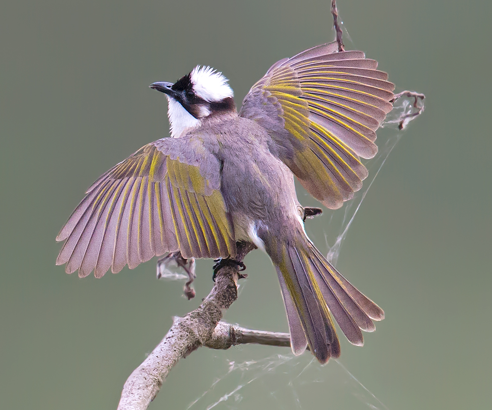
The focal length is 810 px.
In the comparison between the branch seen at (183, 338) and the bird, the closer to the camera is the branch.
